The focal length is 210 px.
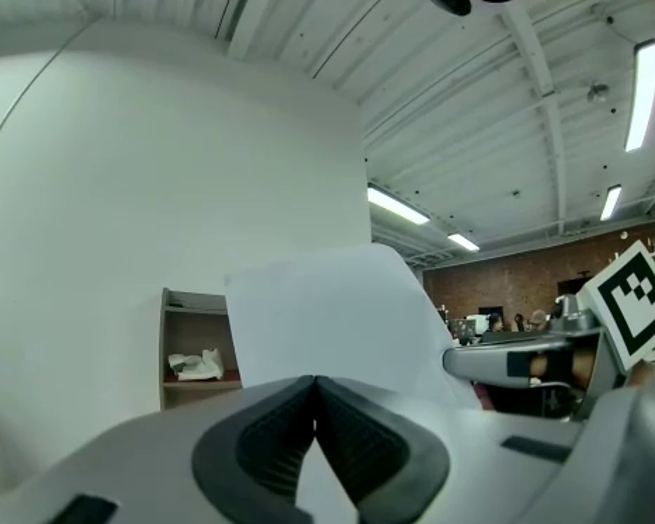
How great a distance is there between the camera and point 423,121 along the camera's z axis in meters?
1.67

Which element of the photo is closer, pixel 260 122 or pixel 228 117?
pixel 228 117

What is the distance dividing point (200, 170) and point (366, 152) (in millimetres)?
1831

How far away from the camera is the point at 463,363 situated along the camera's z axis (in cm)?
15.0

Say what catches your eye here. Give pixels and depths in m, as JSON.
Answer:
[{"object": "paper", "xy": [328, 316], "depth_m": 0.176}]

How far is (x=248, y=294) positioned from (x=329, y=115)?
4.933 feet

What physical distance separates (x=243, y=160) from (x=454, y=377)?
1.01 m

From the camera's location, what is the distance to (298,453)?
8.0cm

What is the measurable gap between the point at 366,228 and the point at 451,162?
5.832 ft

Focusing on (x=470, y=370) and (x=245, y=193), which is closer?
(x=470, y=370)

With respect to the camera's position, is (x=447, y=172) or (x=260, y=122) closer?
(x=260, y=122)

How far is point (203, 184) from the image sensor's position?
0.73 m

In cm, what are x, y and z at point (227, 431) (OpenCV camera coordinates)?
(-2.9, 5.0, 4.8)

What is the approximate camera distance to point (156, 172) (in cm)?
63.4

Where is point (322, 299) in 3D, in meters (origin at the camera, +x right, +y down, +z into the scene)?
(-0.004, 0.033, 0.184)

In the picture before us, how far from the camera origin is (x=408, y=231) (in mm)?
3859

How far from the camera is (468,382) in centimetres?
15.3

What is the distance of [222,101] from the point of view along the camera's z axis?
84.9 cm
